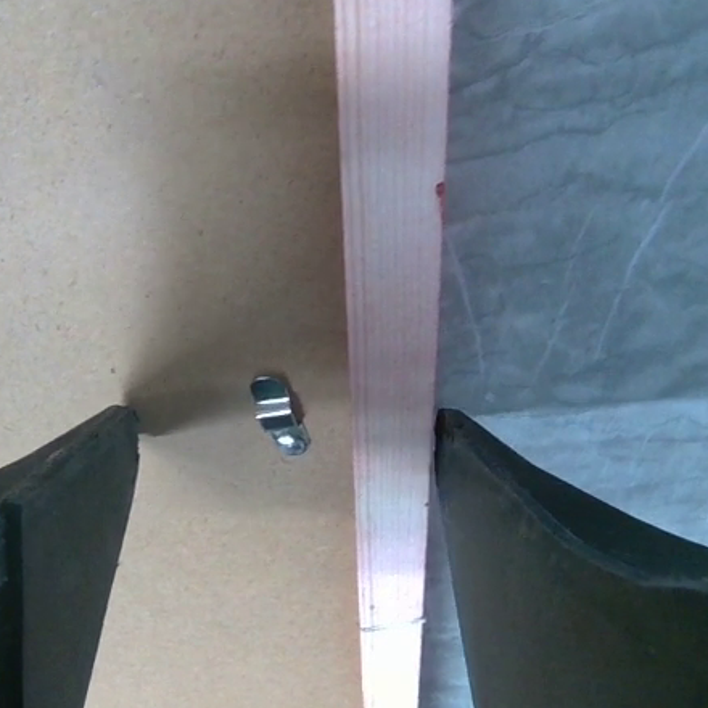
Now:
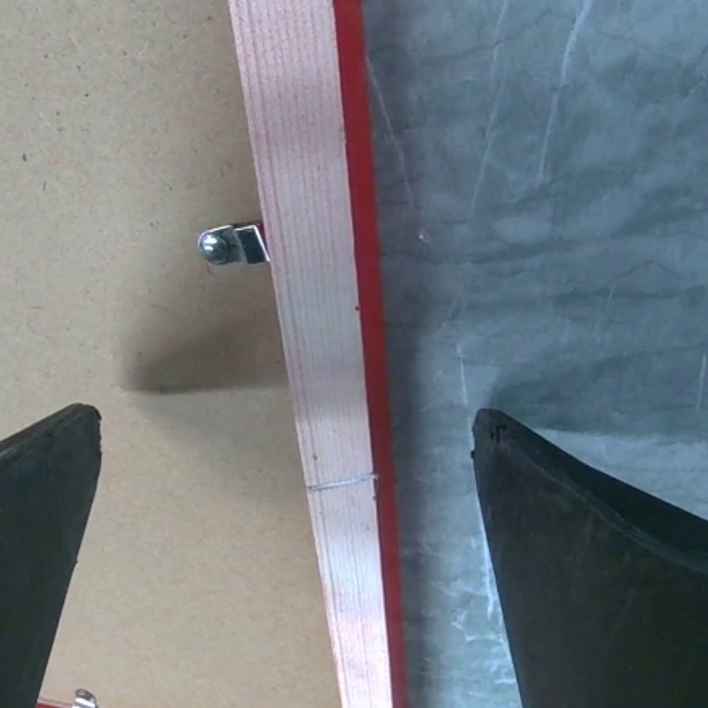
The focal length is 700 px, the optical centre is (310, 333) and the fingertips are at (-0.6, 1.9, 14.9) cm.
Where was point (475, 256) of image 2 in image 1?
[534, 412]
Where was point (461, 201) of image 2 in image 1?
[526, 372]
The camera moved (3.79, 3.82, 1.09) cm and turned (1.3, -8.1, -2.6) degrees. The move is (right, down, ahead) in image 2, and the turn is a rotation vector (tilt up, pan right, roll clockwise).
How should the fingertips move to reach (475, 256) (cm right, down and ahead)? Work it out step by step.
Same point in image 1: (534, 412)
Lens distortion: small
With the camera's turn undone = (534, 412) rotated by (-1.3, 8.1, 2.6) degrees = (645, 446)
Shift in y = 446 - 256 = 190 px
Pixels from centre = 446 - 333 = 113 px
Depth = (focal length * move down - pixels from centre * move ahead) / shift = (700 * 3.82 - 113 * 1.09) / 190 = (2674 - 123.17) / 190 = 2550.83 / 190 = 13.4 cm
Right of the camera = (x - centre x) * depth / focal length = (475 - 310) * 13.4 / 700 = 3.2 cm
Down from the camera = (y - centre y) * depth / focal length = (256 - 333) * 13.4 / 700 = -1.5 cm
From the fingertips = (right, down, depth) - fingertips = (3.2, -1.5, 13.4) - (-0.6, 1.9, 14.9) = (3.8, -3.4, -1.5) cm
Between the fingers? no
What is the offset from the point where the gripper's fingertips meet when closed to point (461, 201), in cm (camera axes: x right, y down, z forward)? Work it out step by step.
Same point in image 1: (526, 372)
Lens distortion: small
With the camera's turn undone = (526, 372) rotated by (-1.3, 8.1, 2.6) degrees = (638, 403)
Shift in y = 403 - 201 = 202 px
Pixels from centre = 403 - 333 = 70 px
Depth = (focal length * move down - pixels from centre * move ahead) / shift = (700 * 3.82 - 70 * 1.09) / 202 = (2674 - 76.3) / 202 = 2597.7 / 202 = 12.9 cm
Right of the camera = (x - centre x) * depth / focal length = (461 - 310) * 12.9 / 700 = 2.8 cm
Down from the camera = (y - centre y) * depth / focal length = (201 - 333) * 12.9 / 700 = -2.4 cm
From the fingertips = (right, down, depth) - fingertips = (2.8, -2.4, 12.9) - (-0.6, 1.9, 14.9) = (3.4, -4.3, -2.0) cm
Between the fingers? no
